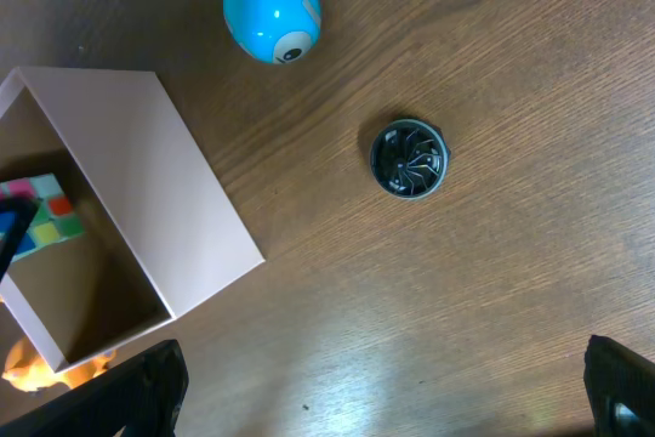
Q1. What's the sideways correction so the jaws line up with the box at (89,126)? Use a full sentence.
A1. The side-to-side move that centers the gripper on the box at (89,126) is 0.194 meters to the left.

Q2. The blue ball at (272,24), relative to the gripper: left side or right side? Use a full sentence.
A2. The lateral correction needed for the blue ball at (272,24) is to the left.

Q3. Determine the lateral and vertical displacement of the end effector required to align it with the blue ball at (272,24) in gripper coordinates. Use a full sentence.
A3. The gripper should go 0.062 meters to the left and 0.078 meters up.

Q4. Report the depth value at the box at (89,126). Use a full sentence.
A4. The picture puts the box at (89,126) at a depth of 0.263 meters.

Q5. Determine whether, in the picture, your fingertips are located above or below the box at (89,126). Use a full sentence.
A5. The fingertips appear below the box at (89,126) in the picture.

